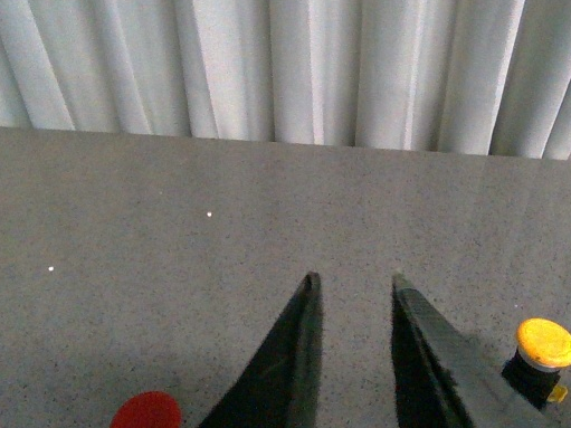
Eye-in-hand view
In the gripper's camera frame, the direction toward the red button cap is down.
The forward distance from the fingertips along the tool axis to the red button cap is 6 centimetres.
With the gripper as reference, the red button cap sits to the left.
